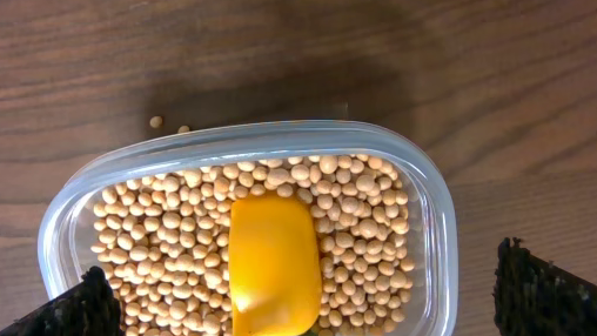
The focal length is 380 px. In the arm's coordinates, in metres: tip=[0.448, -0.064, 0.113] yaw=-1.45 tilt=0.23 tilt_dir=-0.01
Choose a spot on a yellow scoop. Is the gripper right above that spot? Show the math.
Yellow scoop: at (275, 274)
Spot straight below the gripper: (287, 211)
Error right in the picture ≈ -0.005 m
Error up in the picture ≈ -0.024 m
Picture right, in the arm's axes = (cos(yaw), sin(yaw)) = (cos(-1.45), sin(-1.45)) = (0.121, -0.993)
Picture up, in the arm's axes = (-sin(yaw), cos(yaw)) = (0.993, 0.121)
Move = error right × picture right + error up × picture up = -0.005 × (0.121, -0.993) + (-0.024) × (0.993, 0.121) = (-0.024, 0.002) m
New position = tip + move = (0.448, -0.064) + (-0.024, 0.002) = (0.424, -0.062) m
Distance to move = √((-0.024)² + 0.002²) = 0.024 m
Lined up (within 0.02 m)? 0.024 ≥ 0.02, so no
